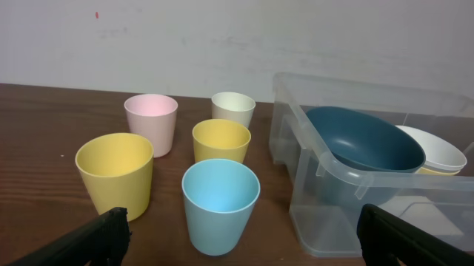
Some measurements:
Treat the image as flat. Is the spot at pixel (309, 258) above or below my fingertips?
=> The spot at pixel (309, 258) appears below the fingertips in the image.
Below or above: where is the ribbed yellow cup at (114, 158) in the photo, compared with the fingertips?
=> In the photo, the ribbed yellow cup at (114, 158) is above the fingertips.
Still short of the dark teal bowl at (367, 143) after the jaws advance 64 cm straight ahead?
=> No.
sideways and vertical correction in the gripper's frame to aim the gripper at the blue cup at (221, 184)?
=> To center the blue cup at (221, 184) on the tool axis, the gripper moves 2.0 cm left and 10.2 cm down.
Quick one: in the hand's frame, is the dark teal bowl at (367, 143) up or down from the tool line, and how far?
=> The gripper's vertical error to the dark teal bowl at (367, 143), expressed in its own frame, is 12.0 cm down.
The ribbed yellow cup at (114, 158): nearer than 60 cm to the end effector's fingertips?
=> Yes.
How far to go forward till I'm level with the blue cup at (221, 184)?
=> It's 15.2 cm.
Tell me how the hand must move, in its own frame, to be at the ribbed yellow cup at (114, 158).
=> You'd move 15.2 cm left, 8.4 cm down and 17.8 cm forward.
